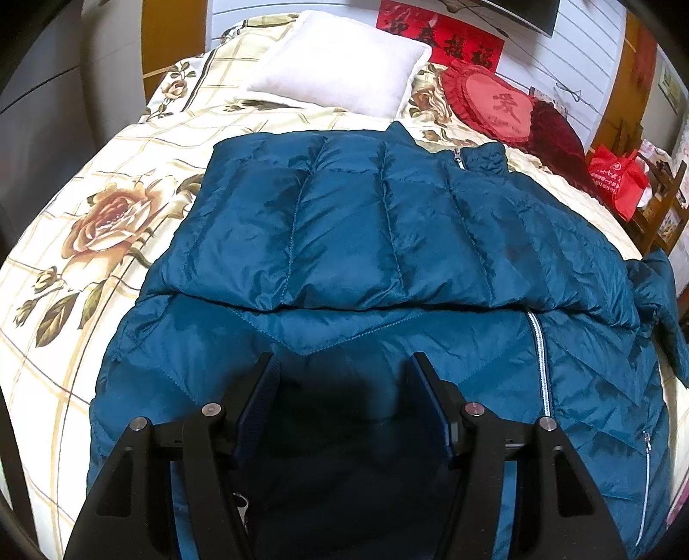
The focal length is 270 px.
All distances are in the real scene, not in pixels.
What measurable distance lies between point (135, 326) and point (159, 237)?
0.11 meters

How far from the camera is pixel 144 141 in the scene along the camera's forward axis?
294 mm

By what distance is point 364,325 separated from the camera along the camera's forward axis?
14.2 centimetres

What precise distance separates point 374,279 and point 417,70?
0.73 metres

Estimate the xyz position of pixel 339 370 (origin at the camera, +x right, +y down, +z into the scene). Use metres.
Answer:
(-0.003, 0.039, 0.124)

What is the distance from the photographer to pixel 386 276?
0.460 feet

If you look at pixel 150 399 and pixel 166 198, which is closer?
pixel 150 399

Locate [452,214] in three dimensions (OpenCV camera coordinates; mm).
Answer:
(77, -53, 174)

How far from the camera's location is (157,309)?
0.12 m

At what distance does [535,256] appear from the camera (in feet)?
0.54

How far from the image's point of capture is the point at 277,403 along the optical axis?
0.11 meters

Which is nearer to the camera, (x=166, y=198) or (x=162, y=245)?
(x=162, y=245)

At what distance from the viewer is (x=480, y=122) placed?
2.308ft

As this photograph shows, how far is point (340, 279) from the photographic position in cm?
13.7

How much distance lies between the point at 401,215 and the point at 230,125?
41.1 centimetres

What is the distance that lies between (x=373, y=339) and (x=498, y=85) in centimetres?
108.1

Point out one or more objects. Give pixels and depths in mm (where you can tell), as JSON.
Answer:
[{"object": "red banner", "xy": [444, 38]}, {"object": "floral bedspread", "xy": [111, 181]}, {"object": "white pillow", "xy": [345, 73], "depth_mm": 456}, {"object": "red heart-shaped cushion", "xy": [499, 107], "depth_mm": 660}, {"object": "white zipper", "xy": [542, 365], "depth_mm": 137}]

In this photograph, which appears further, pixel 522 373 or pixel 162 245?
pixel 162 245
